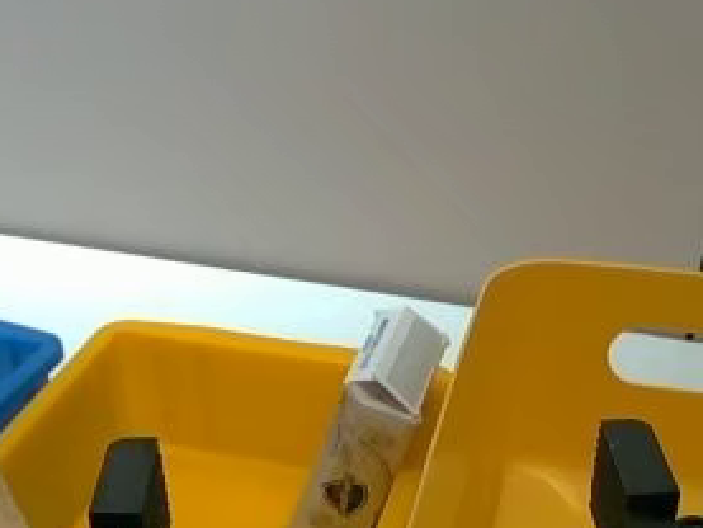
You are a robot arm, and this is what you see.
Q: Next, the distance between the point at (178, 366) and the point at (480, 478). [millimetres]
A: approximately 154 mm
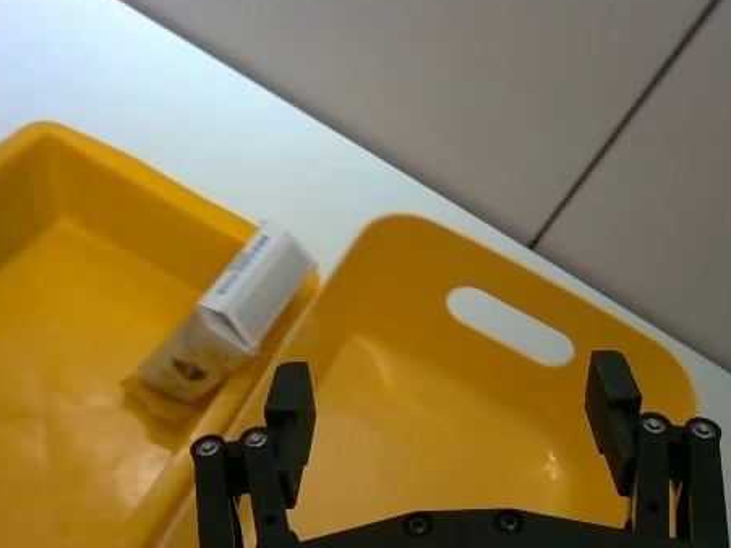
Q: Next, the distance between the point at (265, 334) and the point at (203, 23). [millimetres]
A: approximately 321 mm
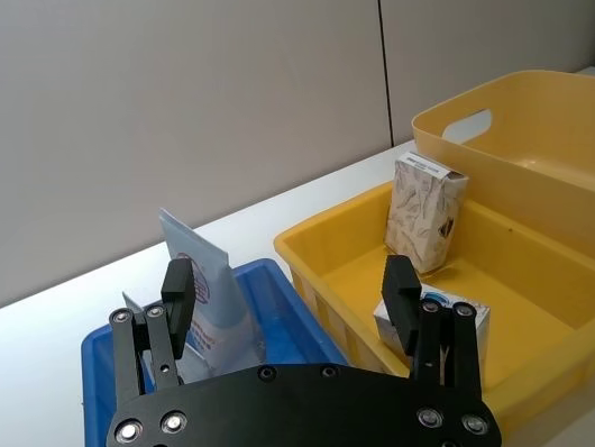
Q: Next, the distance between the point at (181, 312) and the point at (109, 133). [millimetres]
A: approximately 374 mm
